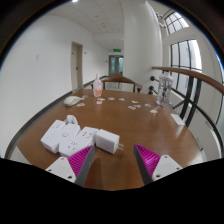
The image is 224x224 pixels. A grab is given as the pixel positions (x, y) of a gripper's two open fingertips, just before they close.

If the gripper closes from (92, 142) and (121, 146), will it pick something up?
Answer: Yes

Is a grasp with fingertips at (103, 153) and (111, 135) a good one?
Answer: Yes

